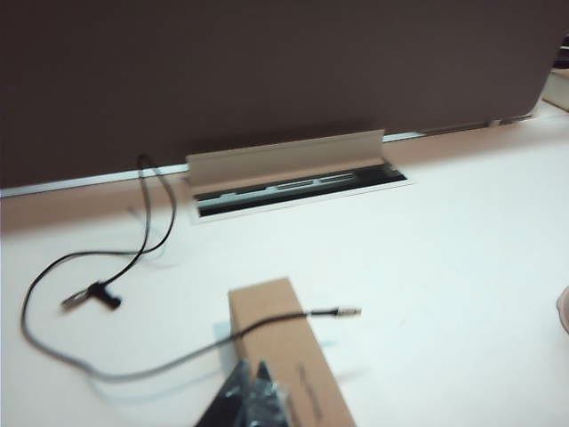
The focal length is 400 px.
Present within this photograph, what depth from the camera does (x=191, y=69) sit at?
0.616 m

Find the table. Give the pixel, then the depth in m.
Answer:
(462, 248), 0.583 m

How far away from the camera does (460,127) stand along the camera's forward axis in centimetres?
91.1

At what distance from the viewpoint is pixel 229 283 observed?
514mm

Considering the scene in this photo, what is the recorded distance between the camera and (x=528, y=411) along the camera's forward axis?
0.391 m

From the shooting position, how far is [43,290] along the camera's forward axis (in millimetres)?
496

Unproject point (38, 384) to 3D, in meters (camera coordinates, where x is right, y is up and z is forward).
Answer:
(-0.250, -0.168, 0.398)

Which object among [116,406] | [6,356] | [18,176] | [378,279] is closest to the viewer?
[116,406]

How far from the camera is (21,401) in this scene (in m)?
0.383

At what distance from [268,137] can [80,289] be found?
398 mm

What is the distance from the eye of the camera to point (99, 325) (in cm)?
45.7

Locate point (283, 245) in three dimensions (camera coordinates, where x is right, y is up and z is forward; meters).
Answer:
(-0.013, -0.044, 0.577)

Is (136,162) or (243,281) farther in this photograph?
(136,162)

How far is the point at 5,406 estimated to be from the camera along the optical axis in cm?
37.8

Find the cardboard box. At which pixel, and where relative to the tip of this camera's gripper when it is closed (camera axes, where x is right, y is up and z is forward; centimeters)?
[289, 355], offset (0.7, -8.6, 26.1)

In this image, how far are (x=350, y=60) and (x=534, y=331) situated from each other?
49.1 centimetres

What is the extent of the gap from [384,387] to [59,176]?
578 mm

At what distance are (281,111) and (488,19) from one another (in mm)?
410

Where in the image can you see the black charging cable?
(133,374)
